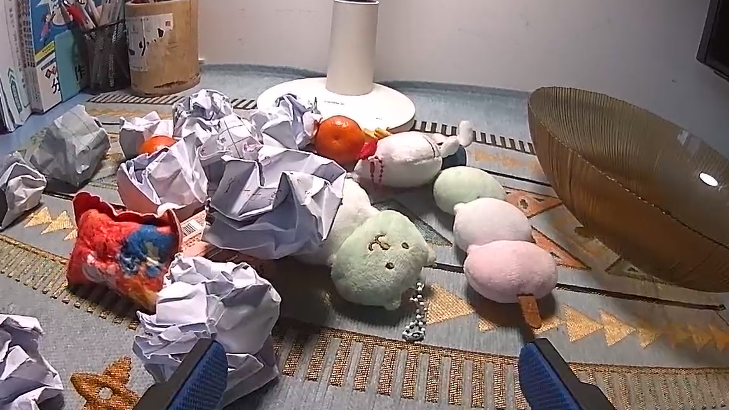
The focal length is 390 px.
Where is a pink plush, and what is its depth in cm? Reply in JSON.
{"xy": [512, 271], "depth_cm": 19.0}
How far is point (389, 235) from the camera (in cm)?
19.3
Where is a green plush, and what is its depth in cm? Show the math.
Pixel: (382, 259)
Opposite edges: (351, 302), (409, 218)
Size in pixels = √((409 - 351)² + (302 - 218)²) = 102 px
Real size ≈ 5.2 cm
Depth = focal length · real size / size in pixels = 390 · 5.2 / 102 = 19.9 cm
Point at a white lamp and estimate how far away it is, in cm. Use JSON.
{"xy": [360, 39], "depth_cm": 35.8}
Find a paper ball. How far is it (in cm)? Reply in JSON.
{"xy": [213, 313], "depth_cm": 13.0}
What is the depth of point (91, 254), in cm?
16.9
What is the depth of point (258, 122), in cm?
27.4
